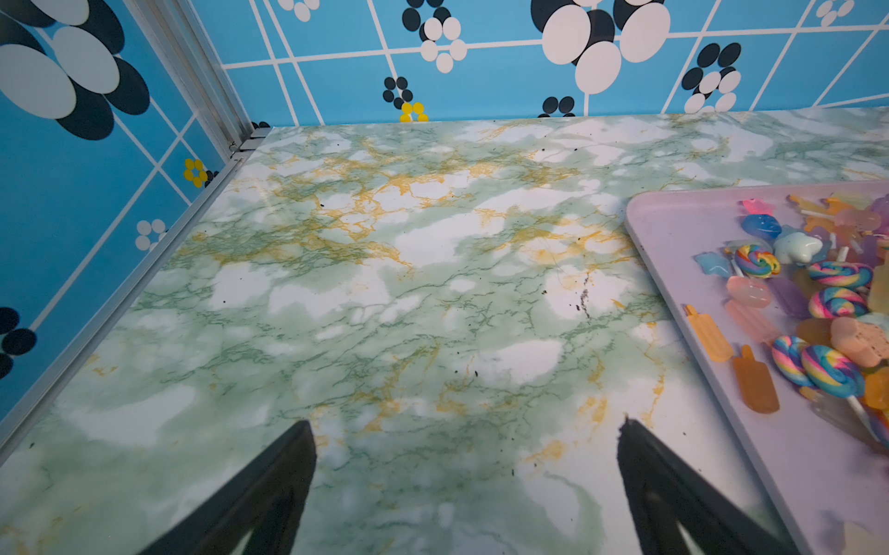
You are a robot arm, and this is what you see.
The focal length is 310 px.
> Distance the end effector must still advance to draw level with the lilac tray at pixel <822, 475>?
Something like 25 mm.
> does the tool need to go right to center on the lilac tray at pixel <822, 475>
Yes
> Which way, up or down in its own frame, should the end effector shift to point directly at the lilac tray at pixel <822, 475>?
Go down.
